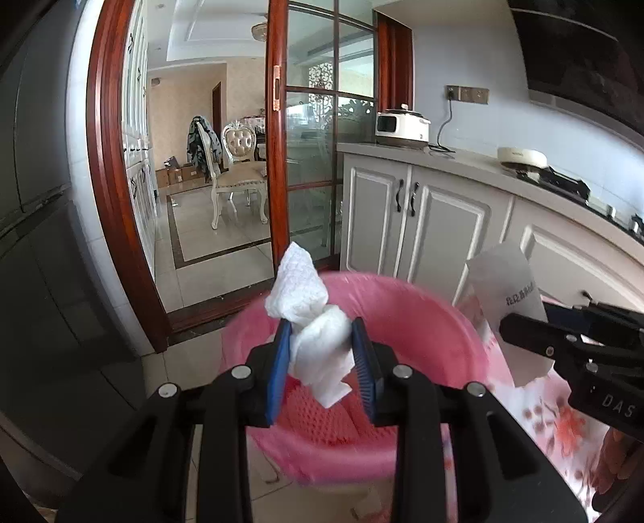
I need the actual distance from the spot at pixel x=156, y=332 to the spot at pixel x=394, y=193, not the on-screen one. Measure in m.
1.183 metres or so.
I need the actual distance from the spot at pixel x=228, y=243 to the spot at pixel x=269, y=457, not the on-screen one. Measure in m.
1.952 metres or so.
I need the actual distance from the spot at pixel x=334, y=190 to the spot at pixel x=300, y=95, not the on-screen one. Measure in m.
0.550 metres or so.
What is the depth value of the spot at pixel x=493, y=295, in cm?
12.0 centimetres, roughly.
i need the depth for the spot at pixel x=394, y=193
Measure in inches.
Around 34.9 inches.
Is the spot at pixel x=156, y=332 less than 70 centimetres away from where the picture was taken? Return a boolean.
false
